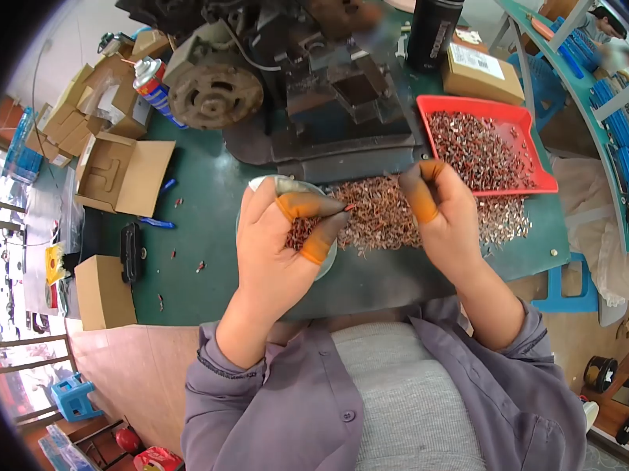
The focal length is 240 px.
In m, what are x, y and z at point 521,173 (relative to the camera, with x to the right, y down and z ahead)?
(0.345, -0.115, 0.287)

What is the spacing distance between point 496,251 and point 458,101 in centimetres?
25.9

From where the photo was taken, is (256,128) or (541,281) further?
(541,281)

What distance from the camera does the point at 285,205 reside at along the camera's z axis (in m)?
0.171

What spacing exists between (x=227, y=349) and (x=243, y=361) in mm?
24

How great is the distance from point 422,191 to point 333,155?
6.15 inches

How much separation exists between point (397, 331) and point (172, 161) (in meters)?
0.494

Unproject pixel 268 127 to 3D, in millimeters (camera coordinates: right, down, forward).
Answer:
(-72, -164, 337)

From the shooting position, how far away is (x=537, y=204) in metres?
0.280

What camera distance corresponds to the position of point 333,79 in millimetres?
226

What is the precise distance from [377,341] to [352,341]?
0.032m

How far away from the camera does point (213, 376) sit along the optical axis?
0.741 ft

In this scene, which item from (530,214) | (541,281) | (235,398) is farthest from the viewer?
(541,281)

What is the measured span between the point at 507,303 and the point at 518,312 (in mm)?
29

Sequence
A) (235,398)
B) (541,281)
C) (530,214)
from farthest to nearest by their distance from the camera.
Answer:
(541,281), (530,214), (235,398)

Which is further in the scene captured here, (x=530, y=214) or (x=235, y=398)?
(x=530, y=214)

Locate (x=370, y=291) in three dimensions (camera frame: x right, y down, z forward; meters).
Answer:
(0.100, 0.101, 0.421)

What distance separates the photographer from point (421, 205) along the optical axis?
0.627 ft

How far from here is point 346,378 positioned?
0.689 feet

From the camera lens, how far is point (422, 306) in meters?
0.370

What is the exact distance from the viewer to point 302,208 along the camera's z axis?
174 mm

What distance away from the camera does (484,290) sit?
19.5cm

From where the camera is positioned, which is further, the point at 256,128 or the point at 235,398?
the point at 256,128
